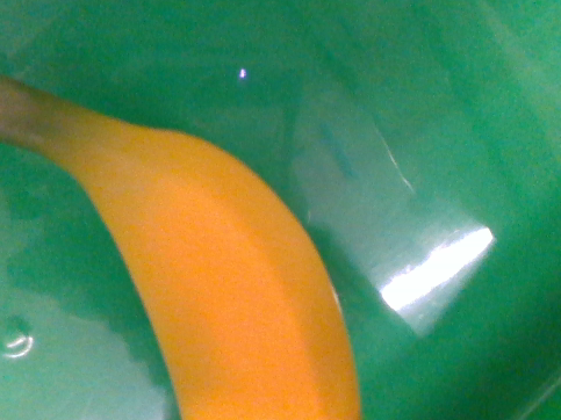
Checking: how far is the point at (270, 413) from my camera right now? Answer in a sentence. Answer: Relative to the camera, the point at (270, 413) sits at a depth of 120mm.
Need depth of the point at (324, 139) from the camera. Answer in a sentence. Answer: Along the camera's viewing axis, the point at (324, 139) is 178mm out.
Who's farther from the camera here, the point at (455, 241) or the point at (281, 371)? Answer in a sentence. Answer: Between the point at (455, 241) and the point at (281, 371), the one lying at greater depth is the point at (455, 241).
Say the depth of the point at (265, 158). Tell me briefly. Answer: From the lens, the point at (265, 158) is about 175mm away.
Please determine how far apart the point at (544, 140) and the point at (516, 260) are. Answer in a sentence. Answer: The actual distance between the point at (544, 140) and the point at (516, 260) is close to 33mm.
